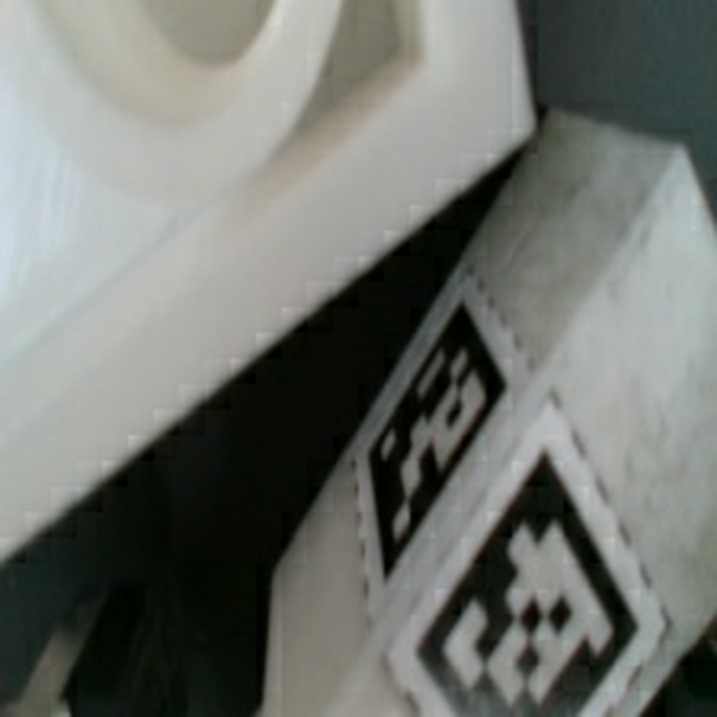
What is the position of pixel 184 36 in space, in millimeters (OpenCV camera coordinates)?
(-24, -24, 68)

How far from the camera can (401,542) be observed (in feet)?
0.20

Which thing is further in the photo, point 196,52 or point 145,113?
point 196,52

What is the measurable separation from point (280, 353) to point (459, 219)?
31mm

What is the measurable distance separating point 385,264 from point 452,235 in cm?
1.1

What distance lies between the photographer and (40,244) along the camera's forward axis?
0.07m

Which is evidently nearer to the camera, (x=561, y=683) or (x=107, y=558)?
(x=561, y=683)

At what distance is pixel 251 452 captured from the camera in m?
0.08

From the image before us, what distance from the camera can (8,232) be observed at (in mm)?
72

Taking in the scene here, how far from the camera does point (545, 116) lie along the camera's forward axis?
77 mm

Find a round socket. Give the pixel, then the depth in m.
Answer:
(206, 129), 0.046 m

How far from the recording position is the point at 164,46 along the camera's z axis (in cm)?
6.8

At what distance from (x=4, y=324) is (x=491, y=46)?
0.07m

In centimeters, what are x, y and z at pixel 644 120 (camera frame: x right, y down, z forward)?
(4.4, -2.1, 8.0)

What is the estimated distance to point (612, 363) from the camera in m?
0.05

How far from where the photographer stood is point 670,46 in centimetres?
7.8

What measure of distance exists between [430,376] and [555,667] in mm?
26
